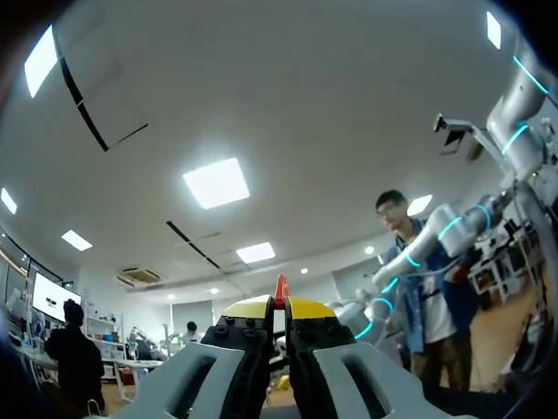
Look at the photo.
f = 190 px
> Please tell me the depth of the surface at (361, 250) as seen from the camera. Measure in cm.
Roughly 464.5 cm.
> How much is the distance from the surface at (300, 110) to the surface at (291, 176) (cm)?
Roughly 80.2 cm.
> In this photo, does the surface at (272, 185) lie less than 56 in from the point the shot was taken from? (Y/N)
N.
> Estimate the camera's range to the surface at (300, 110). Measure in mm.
Roughly 1527 mm.
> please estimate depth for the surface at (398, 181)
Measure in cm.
Roughly 272.9 cm.
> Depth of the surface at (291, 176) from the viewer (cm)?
Roughly 216.0 cm.
